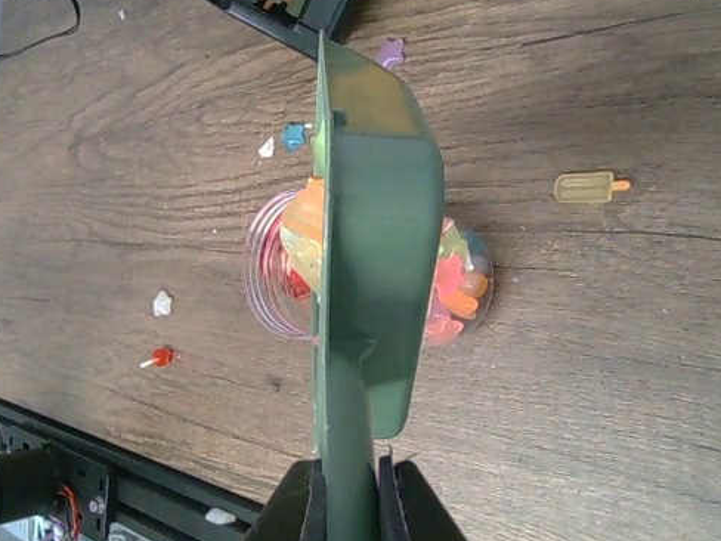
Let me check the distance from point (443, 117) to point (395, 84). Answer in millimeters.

222 millimeters.

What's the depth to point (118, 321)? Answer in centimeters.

52.2 centimeters.

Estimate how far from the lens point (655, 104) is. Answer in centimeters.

28.1 centimeters.

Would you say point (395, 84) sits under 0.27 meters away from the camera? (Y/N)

Y.

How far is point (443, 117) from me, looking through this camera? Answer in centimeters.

34.6 centimeters.

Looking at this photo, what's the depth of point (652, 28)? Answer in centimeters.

28.5 centimeters.

